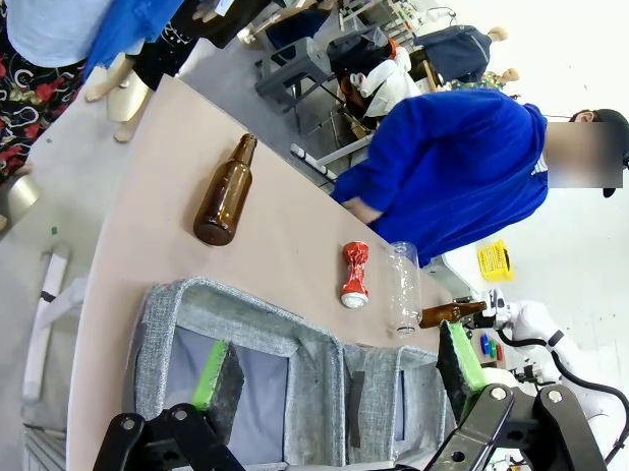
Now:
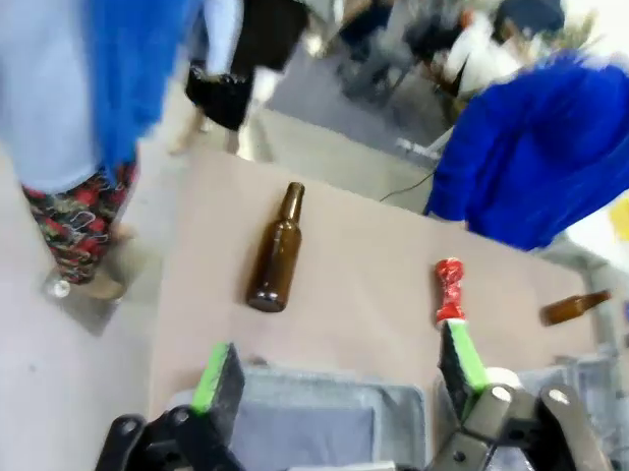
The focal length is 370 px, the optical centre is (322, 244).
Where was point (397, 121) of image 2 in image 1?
[298, 128]
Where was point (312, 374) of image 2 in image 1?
[258, 304]
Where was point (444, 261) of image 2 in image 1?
[354, 243]
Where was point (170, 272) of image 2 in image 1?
[125, 182]
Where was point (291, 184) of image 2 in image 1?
[245, 135]
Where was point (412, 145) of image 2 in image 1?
[305, 155]
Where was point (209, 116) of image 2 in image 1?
[135, 71]
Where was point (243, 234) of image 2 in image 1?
[195, 168]
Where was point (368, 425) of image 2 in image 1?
[284, 376]
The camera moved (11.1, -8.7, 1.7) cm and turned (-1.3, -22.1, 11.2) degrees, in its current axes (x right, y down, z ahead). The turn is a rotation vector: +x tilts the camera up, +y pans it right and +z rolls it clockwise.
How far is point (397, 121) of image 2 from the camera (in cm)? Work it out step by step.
Same point in image 1: (298, 128)
Lens distortion: too large to triangulate
Estimated depth ~ 256.3 cm
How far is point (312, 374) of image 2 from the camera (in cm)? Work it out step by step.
Same point in image 1: (258, 304)
Lens distortion: small
With the camera's turn undone = (258, 304) rotated by (1.3, 22.1, -11.2) degrees = (414, 293)
Parallax in x = 414 - 312 = 102 px
Pixels from centre = 414 - 322 = 92 px
Depth = (focal length * move right - pixels from centre * move ahead) / parallax = (370 * 11.1 - 92 * 1.7) / 102 = (4107 - 156.4) / 102 = 3950.6 / 102 = 38.7 cm
